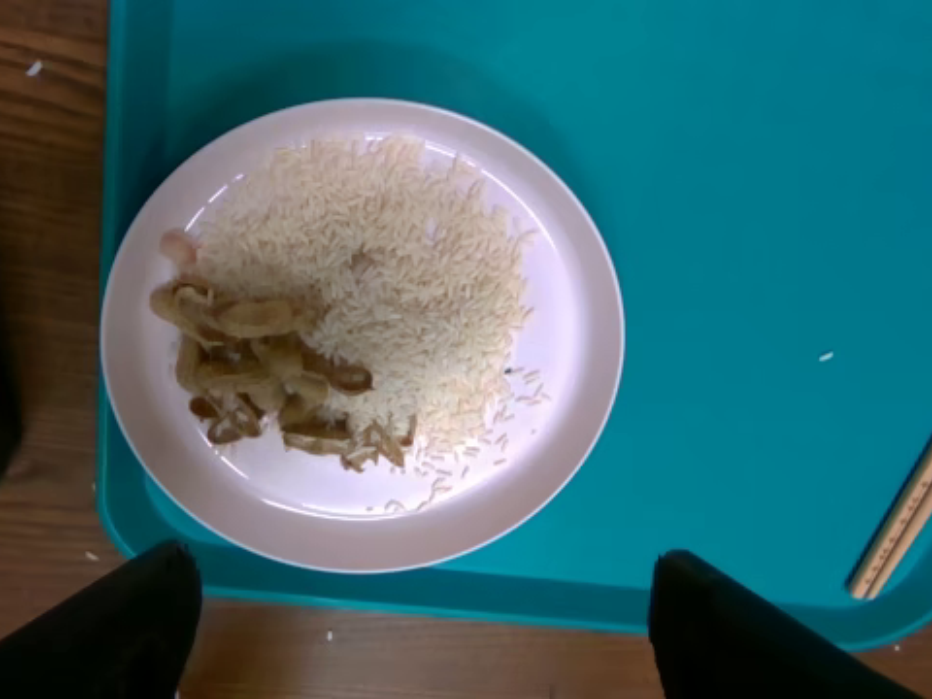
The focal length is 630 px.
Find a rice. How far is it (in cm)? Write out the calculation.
Location: (354, 226)
Opposite edges: (275, 153), (502, 398)
Span in the image = sqrt((502 - 275)^2 + (398 - 153)^2) = 334 px
Real span: about 12.3 cm
Depth = focal length * real span / span in the image = 630 * 12.3 / 334 = 23.2 cm
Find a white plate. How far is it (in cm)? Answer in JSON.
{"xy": [311, 513], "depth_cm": 26.5}
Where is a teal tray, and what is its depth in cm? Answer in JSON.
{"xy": [795, 144], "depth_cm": 22.9}
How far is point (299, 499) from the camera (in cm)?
26.3
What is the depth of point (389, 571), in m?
0.290
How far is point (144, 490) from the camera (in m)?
0.260
